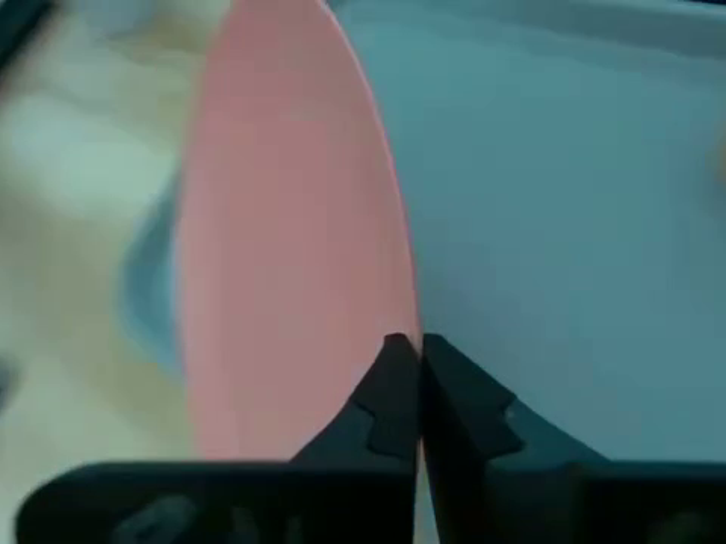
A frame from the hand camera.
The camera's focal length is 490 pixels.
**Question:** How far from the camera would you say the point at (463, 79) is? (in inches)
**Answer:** Maybe 14.7 in.

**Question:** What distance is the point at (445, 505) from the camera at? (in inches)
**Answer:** Maybe 3.1 in.

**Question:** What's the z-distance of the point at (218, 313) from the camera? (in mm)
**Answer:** About 207 mm.

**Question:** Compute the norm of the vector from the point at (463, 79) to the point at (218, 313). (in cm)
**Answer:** Estimated: 27.1 cm.

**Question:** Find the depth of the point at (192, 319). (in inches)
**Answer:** Somewhere near 8.8 in.

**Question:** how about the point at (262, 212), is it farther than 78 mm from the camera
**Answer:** Yes

